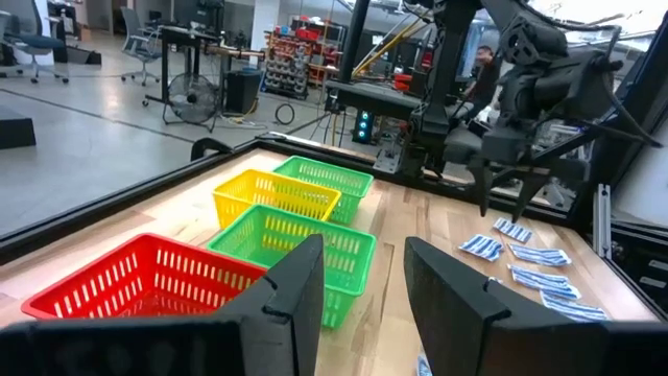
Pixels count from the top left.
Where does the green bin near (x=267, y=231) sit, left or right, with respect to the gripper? left
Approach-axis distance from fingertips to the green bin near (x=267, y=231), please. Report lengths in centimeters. 28.9 cm
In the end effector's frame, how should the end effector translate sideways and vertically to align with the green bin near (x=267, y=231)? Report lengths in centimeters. left: 9.9 cm, down: 13.9 cm
